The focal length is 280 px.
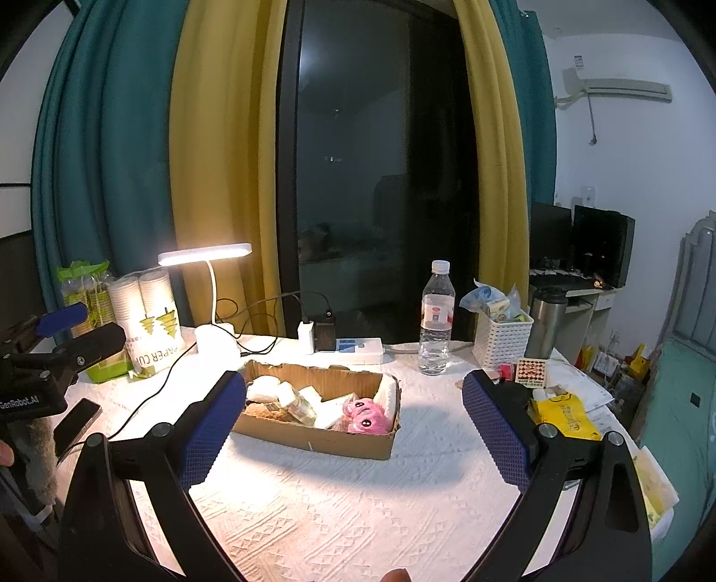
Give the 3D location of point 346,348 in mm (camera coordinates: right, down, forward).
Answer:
(-15, 118, 579)

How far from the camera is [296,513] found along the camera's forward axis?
247 mm

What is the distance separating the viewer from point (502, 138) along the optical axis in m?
0.807

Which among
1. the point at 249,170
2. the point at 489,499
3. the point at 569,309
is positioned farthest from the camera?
the point at 569,309

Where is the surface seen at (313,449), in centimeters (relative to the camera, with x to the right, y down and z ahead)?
(-5.8, 22.3, 34.5)

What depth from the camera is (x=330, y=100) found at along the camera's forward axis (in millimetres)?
793

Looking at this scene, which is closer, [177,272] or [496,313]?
[496,313]

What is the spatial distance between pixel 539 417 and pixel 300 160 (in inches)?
36.67

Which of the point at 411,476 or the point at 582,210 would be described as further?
the point at 582,210

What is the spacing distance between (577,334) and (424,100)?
1.516 metres

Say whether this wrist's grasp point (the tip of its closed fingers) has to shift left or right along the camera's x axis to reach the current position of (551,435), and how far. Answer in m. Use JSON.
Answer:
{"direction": "right", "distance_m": 0.061}

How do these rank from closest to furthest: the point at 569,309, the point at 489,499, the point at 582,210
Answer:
the point at 489,499
the point at 569,309
the point at 582,210

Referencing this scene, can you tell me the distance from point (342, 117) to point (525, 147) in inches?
39.09

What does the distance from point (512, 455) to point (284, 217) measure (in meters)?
0.900

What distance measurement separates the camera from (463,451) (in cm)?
33.0

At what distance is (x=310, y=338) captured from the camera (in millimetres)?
549

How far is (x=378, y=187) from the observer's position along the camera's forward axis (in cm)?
95.8

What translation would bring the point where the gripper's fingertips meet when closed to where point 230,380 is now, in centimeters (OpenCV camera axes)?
(-5.0, -0.2, -3.2)

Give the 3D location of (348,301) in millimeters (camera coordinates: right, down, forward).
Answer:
(-21, 35, 1041)

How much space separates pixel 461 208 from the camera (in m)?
1.040

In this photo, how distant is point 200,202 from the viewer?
0.572 metres

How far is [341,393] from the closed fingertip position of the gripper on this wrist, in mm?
338

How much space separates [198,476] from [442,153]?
1.175m

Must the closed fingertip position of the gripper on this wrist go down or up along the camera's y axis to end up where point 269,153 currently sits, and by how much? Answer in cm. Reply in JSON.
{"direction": "up", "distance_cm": 38.1}

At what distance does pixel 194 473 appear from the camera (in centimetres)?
6.2

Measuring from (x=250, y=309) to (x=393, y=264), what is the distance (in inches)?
21.64

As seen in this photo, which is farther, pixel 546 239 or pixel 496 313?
pixel 546 239
